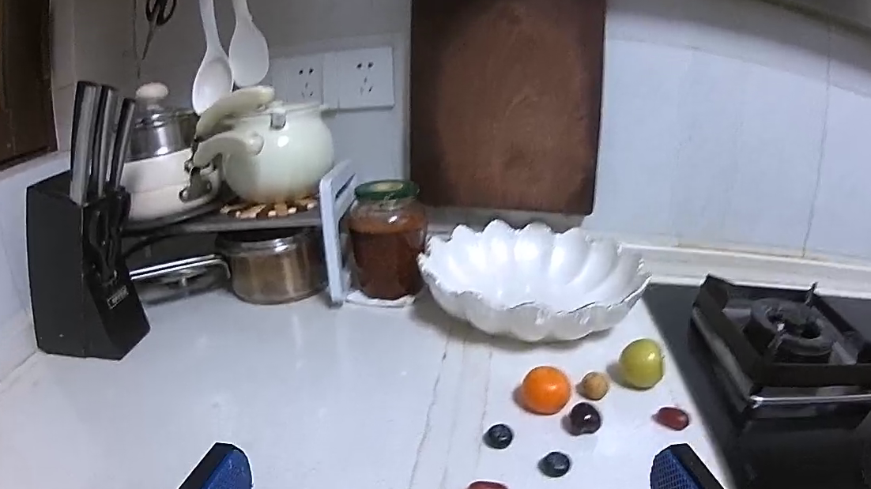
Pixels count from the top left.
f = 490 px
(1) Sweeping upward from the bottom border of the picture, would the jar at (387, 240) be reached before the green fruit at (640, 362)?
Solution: no
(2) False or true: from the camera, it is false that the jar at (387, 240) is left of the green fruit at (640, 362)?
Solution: false
